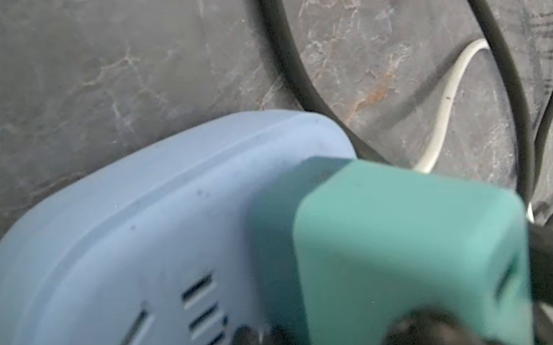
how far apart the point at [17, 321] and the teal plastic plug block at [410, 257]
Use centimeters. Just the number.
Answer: 6.2
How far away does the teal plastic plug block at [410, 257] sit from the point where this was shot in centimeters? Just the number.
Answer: 7.4
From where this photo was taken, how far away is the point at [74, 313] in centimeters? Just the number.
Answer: 7.7
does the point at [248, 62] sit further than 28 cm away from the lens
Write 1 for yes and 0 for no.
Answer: 0
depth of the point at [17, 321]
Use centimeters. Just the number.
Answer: 7.5
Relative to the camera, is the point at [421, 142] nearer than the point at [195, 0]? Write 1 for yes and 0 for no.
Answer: 0
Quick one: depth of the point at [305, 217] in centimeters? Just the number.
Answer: 8.7
